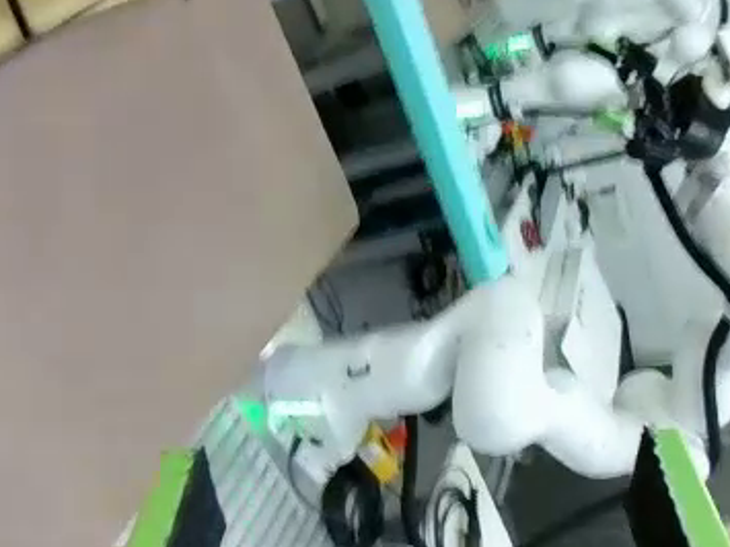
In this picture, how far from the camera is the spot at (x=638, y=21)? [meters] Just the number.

2.384

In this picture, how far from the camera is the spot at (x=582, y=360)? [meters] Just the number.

2.048

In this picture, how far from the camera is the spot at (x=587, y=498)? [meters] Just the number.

3.473

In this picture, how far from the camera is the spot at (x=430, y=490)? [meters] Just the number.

1.283

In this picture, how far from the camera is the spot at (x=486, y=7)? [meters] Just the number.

2.342

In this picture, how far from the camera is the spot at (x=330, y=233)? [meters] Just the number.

1.040

